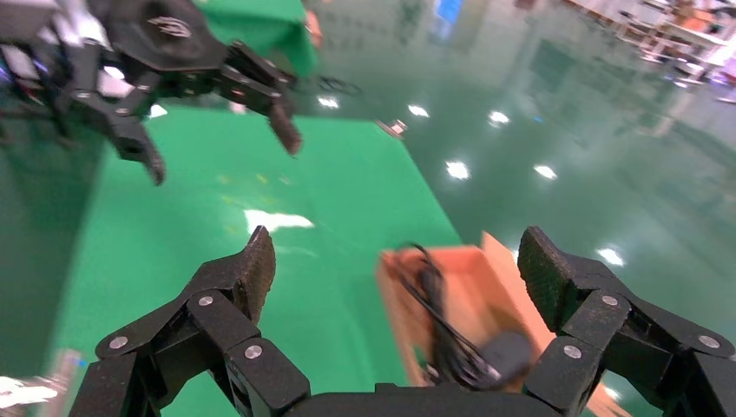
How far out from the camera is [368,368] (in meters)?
0.488

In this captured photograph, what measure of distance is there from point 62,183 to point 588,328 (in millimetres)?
1768

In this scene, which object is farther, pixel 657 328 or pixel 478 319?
pixel 478 319

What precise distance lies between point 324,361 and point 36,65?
5.348 ft

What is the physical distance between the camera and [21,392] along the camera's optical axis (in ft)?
1.244

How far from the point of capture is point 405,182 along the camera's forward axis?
2.633 ft

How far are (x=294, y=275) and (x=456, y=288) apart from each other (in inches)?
10.17

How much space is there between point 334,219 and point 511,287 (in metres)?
0.311

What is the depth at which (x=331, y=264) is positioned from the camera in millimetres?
594

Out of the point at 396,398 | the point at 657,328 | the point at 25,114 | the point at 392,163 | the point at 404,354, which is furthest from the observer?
the point at 25,114

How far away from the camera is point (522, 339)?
527 millimetres

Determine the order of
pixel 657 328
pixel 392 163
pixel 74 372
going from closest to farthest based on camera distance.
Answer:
1. pixel 657 328
2. pixel 74 372
3. pixel 392 163

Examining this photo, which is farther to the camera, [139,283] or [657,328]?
[139,283]

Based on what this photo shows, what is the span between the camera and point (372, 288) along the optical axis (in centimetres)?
58.2

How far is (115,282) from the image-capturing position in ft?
1.588

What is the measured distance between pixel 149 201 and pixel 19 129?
1459mm

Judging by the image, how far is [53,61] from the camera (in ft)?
4.864

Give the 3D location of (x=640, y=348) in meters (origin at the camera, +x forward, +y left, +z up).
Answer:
(0.092, -0.067, -0.034)

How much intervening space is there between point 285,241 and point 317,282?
3.55 inches

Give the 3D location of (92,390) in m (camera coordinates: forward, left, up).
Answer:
(0.073, 0.054, -0.035)

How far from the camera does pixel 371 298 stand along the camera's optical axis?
22.34 inches

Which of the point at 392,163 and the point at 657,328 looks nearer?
the point at 657,328

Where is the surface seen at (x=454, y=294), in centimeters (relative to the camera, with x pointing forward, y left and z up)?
(60.7, -13.4, -13.0)
